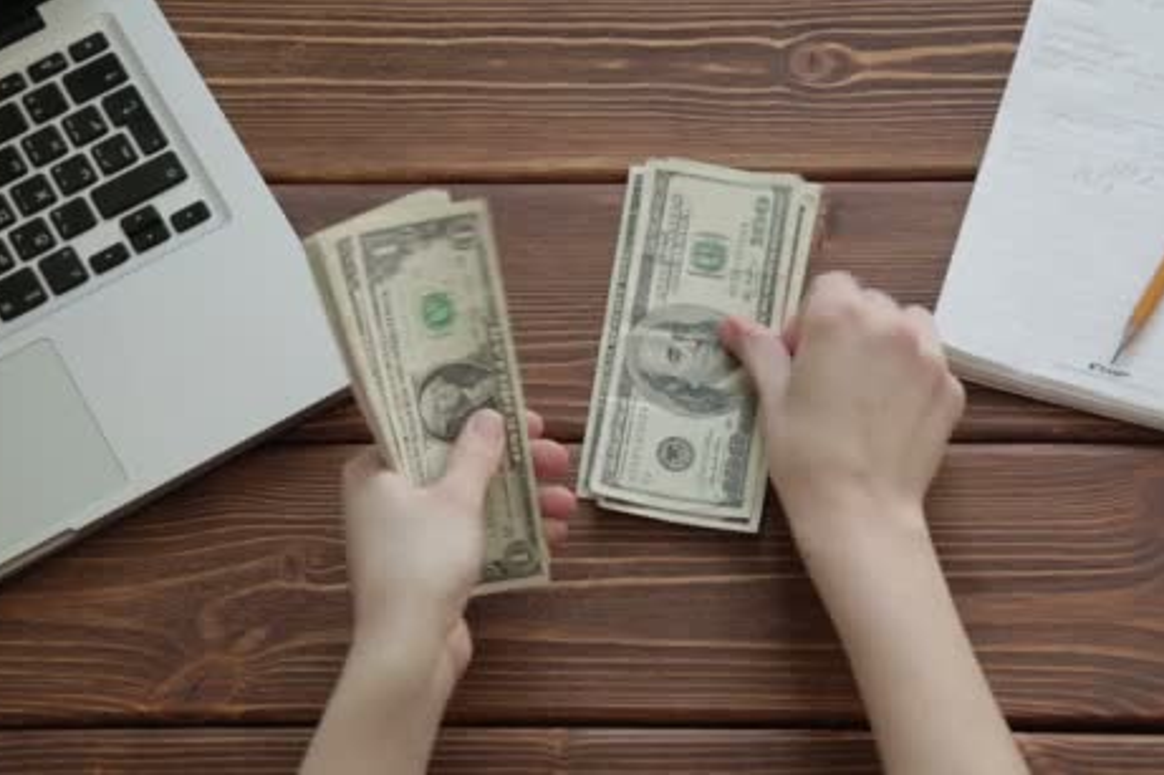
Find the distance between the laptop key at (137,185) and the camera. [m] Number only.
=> 0.981
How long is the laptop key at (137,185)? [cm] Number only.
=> 3.9
